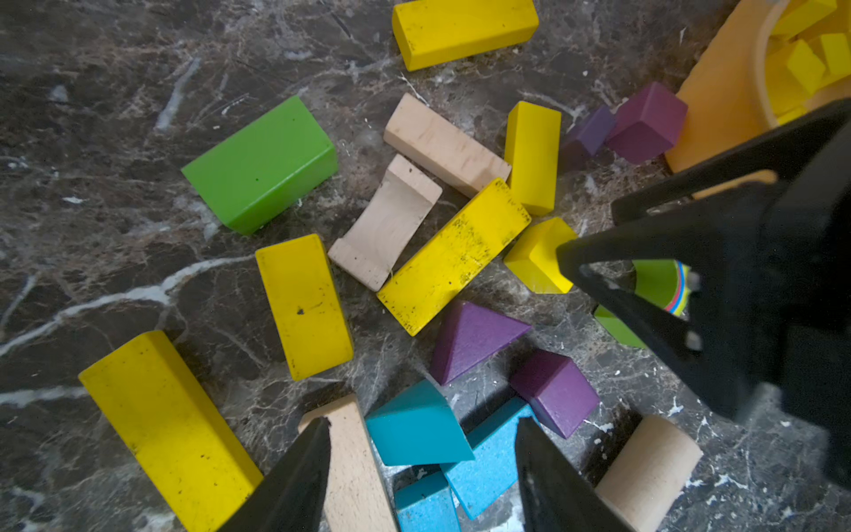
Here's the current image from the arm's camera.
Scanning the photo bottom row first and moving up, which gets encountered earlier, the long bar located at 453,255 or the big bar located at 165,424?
the big bar
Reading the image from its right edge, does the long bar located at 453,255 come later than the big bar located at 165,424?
no
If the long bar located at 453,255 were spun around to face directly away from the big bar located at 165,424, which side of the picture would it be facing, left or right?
right
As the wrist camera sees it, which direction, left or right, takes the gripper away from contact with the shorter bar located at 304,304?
right
